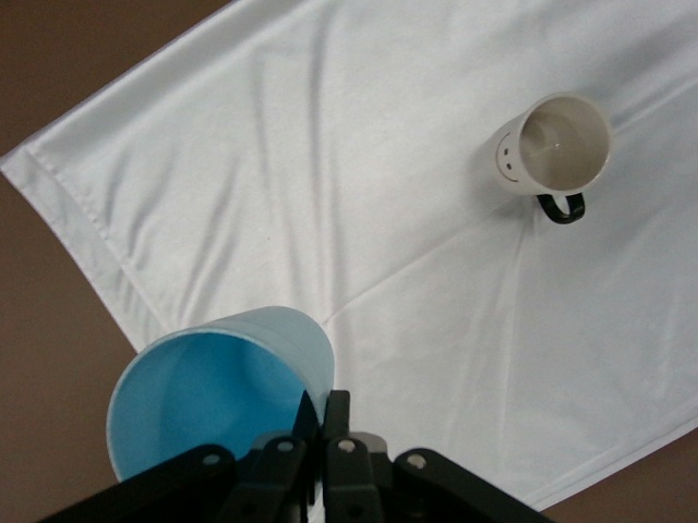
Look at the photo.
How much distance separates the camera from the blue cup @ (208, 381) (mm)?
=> Depth: 197 mm.
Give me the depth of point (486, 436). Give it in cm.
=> Depth: 51.6 cm.
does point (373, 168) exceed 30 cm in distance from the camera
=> yep
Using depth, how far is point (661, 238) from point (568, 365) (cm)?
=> I get 18.4 cm.
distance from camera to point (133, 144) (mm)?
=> Close to 462 mm.
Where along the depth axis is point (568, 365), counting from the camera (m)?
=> Approximately 0.508 m.
